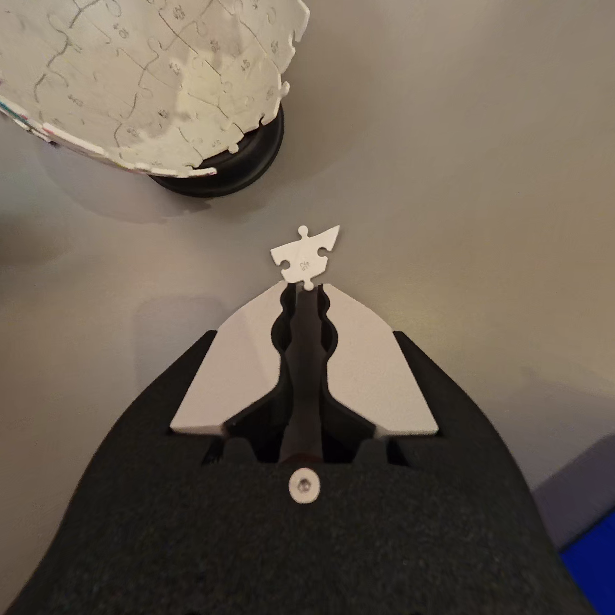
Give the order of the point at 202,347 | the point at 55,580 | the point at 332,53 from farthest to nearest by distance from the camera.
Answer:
the point at 332,53 > the point at 202,347 > the point at 55,580

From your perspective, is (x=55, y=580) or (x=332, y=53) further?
(x=332, y=53)

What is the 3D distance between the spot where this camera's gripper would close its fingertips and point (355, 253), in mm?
36

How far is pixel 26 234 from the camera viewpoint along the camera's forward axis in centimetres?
14.6

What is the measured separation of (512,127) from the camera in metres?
0.158

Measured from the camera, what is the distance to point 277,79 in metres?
0.131

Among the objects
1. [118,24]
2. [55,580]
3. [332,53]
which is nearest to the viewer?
[55,580]

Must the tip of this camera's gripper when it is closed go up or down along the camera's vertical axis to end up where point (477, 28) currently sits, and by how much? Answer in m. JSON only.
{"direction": "up", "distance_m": 0.166}

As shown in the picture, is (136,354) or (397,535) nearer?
(397,535)

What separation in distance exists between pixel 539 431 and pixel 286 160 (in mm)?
210

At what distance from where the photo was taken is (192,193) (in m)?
0.146

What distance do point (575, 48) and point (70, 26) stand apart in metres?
0.283

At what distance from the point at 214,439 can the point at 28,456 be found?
0.153 meters

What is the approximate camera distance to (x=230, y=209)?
0.150 metres

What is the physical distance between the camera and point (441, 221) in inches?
6.00

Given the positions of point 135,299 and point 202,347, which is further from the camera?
point 135,299

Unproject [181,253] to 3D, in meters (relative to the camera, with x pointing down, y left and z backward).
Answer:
(-0.031, 0.072, -0.147)

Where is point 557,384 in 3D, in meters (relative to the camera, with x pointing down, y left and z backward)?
(0.043, -0.141, -0.145)

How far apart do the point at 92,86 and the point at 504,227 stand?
231mm

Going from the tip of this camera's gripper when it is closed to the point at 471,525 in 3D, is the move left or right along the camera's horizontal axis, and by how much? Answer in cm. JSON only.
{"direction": "right", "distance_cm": 2.9}

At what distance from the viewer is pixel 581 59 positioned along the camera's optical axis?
0.533ft

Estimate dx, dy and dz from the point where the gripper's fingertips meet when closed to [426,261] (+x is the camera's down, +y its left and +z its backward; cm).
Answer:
(-1.6, -7.0, -0.7)

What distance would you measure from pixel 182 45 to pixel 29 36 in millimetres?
65

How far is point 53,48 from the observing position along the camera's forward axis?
11.4cm

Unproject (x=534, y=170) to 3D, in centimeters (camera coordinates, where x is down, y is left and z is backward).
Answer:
(-8.3, -13.7, -15.6)

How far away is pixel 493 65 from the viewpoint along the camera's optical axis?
0.161m

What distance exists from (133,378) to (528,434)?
0.219 metres
